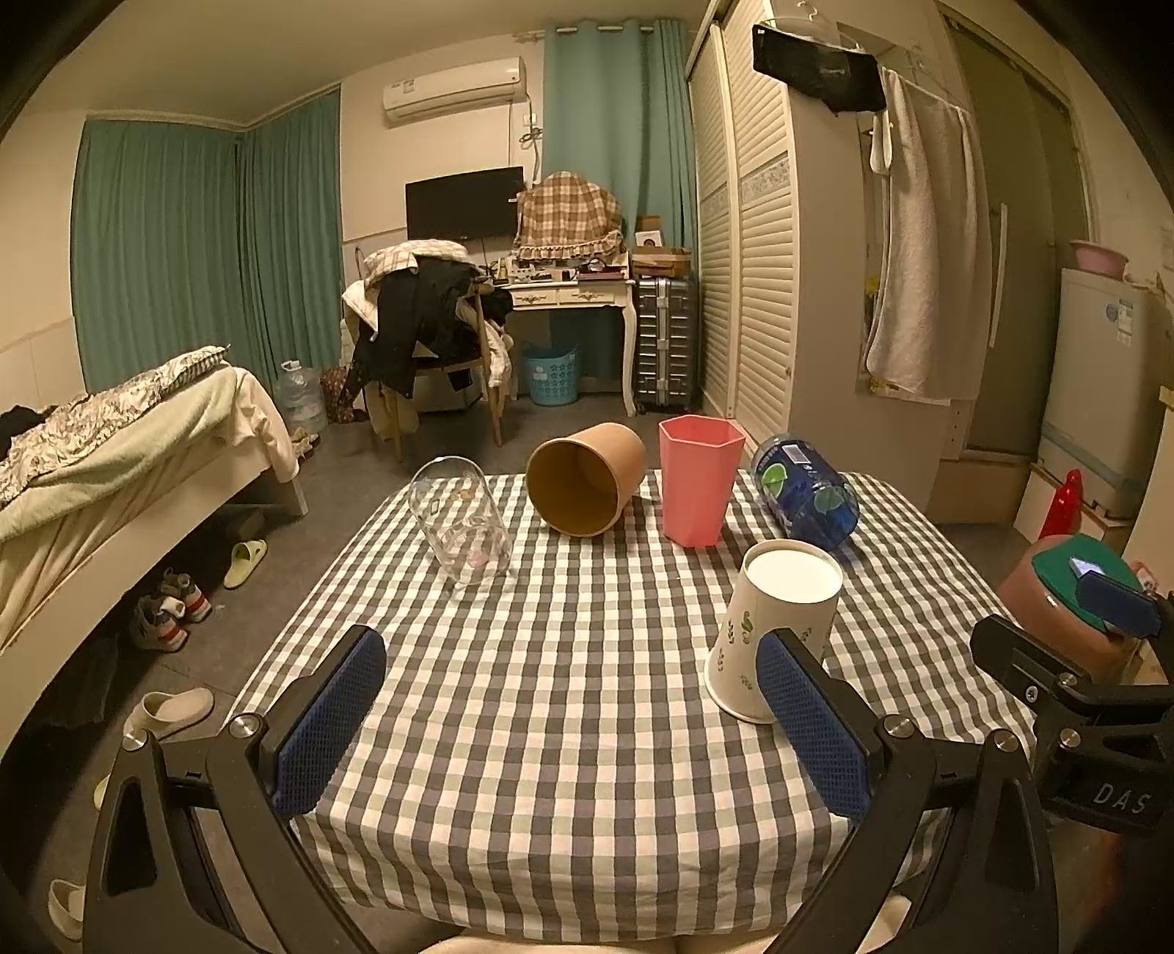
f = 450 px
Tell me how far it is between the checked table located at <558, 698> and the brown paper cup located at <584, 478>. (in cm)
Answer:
It's about 23.6 centimeters.
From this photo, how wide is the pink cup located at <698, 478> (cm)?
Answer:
I'd put it at 5.6 centimeters.
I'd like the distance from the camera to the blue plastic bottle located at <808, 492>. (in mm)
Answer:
Around 314 millimeters.
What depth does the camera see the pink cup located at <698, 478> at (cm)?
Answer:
About 32.3 centimeters from the camera.
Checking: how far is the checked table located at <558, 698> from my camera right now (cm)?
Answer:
23.3 centimeters from the camera.
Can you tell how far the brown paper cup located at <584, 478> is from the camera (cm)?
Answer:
Close to 42.8 centimeters.
